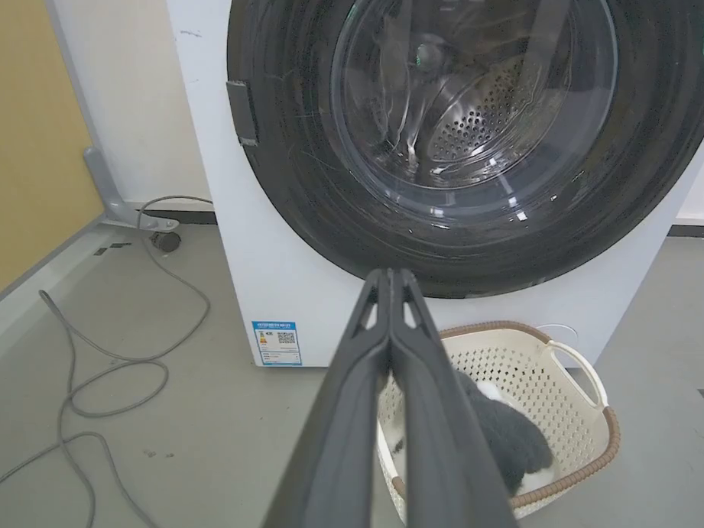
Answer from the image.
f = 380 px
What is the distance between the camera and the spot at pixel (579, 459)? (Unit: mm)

454

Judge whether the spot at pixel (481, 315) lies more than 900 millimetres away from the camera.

Nope.

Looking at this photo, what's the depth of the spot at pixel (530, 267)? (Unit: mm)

462

